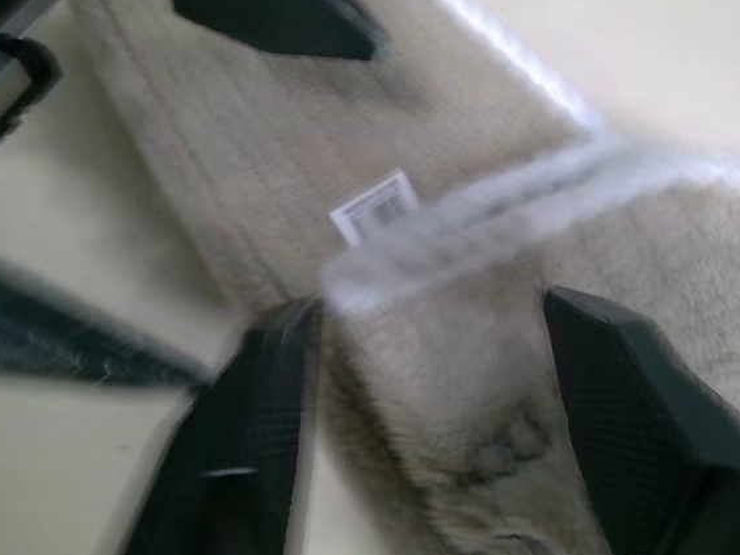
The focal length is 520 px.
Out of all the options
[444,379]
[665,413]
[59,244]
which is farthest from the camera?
[59,244]

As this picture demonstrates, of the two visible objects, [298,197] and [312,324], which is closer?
[312,324]

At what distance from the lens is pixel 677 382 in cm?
6.5

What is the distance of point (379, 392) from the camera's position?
9.7 centimetres

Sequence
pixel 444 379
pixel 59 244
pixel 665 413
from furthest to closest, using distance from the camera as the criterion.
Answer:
1. pixel 59 244
2. pixel 444 379
3. pixel 665 413

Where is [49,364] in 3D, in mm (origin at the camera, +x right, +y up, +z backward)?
(-49, -13, -79)

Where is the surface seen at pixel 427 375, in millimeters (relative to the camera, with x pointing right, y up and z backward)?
(11, -19, -99)

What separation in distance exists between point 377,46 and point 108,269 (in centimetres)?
8.6

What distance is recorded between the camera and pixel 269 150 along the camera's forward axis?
0.431 ft

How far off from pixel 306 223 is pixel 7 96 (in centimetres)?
6.4

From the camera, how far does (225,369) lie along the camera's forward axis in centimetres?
7.3

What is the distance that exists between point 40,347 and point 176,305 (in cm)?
4.6

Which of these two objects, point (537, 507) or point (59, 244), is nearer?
point (537, 507)

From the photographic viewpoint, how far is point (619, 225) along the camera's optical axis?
10.3 centimetres

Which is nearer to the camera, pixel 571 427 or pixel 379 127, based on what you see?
pixel 571 427

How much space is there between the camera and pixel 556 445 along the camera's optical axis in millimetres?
86

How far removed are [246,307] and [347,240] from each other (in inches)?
1.05

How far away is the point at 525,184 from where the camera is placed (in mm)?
110

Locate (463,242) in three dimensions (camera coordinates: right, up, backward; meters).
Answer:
(0.020, 0.007, -0.109)

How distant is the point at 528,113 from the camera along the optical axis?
0.439 feet

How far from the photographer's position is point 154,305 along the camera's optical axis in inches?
4.88

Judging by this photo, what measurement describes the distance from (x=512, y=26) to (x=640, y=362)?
12.9 cm
